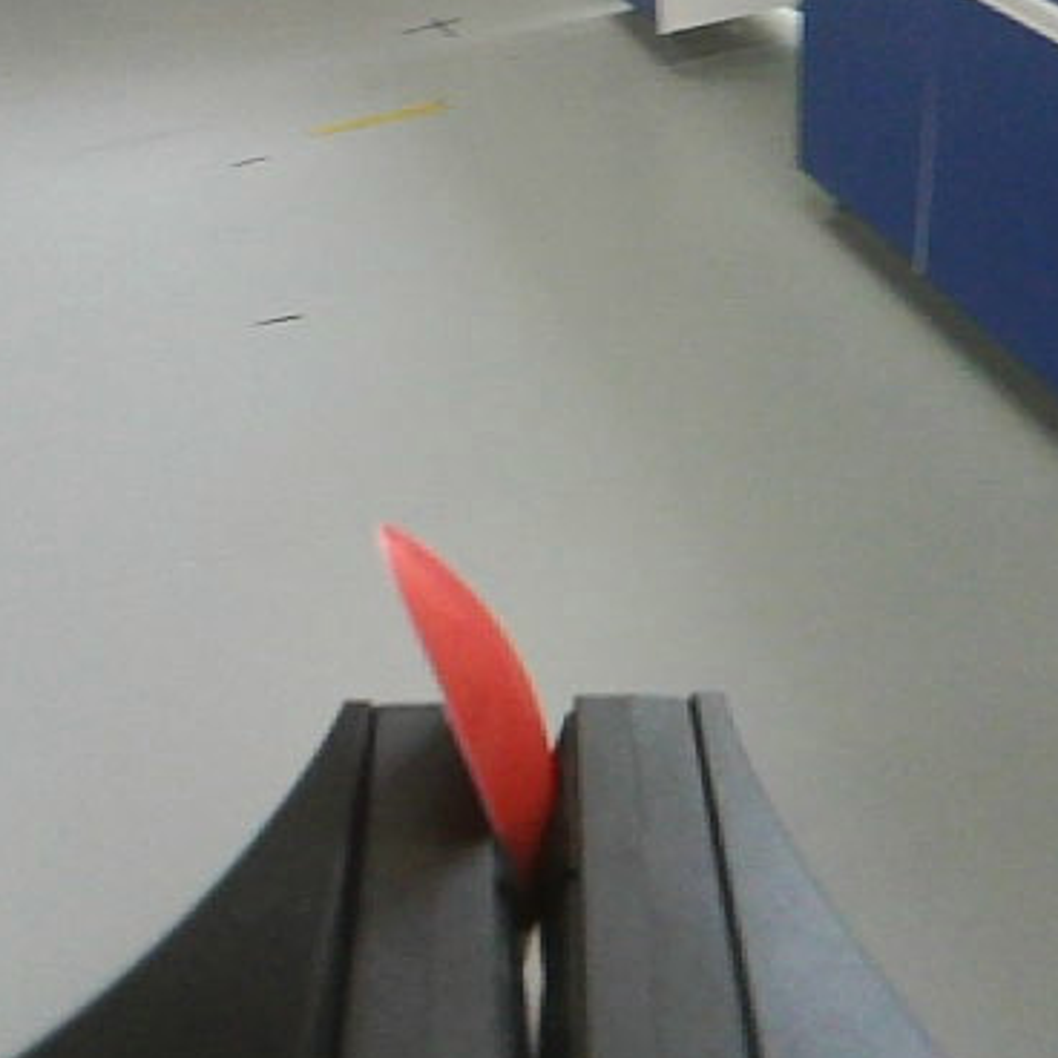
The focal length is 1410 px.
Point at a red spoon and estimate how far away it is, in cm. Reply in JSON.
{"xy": [495, 717], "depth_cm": 10.5}
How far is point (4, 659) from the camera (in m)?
1.621
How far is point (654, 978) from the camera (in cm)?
8.5
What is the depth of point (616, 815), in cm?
10.1
